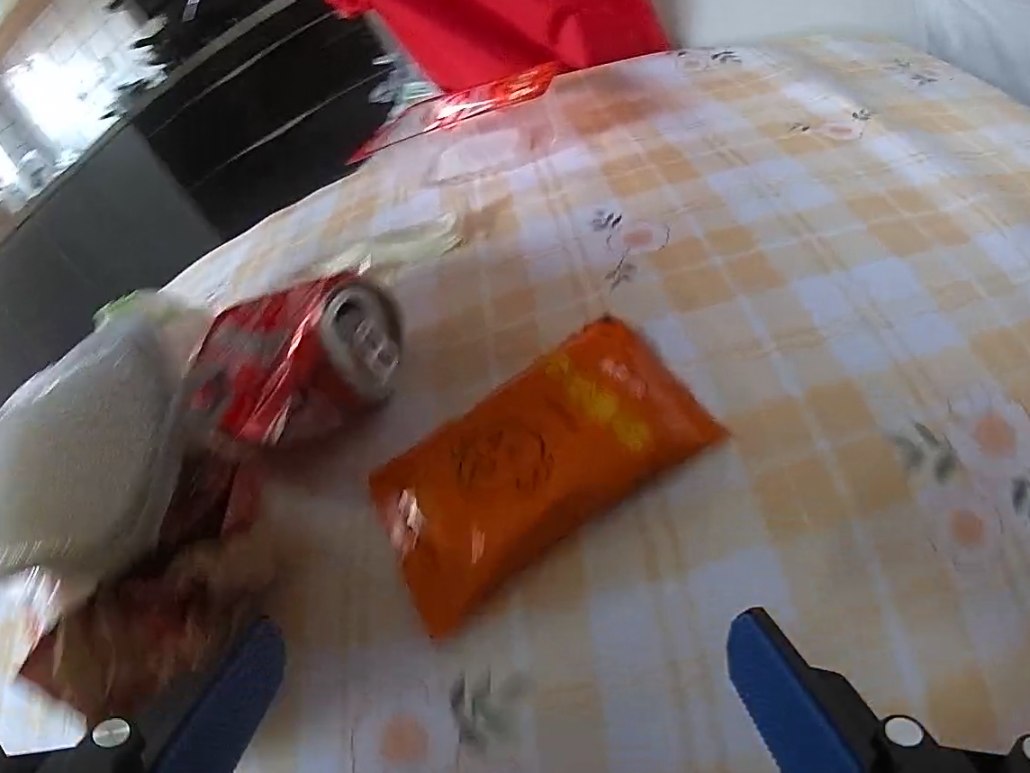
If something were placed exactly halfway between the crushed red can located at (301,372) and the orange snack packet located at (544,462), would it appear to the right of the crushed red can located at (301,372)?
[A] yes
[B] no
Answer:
A
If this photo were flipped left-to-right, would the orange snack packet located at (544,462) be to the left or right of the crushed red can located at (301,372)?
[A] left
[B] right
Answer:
A
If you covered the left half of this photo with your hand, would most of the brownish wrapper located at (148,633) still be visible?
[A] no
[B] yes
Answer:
A
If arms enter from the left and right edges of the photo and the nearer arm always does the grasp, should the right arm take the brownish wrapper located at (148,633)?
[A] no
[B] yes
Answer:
A
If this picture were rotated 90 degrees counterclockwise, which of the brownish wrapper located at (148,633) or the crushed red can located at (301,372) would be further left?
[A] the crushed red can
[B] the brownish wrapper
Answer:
A
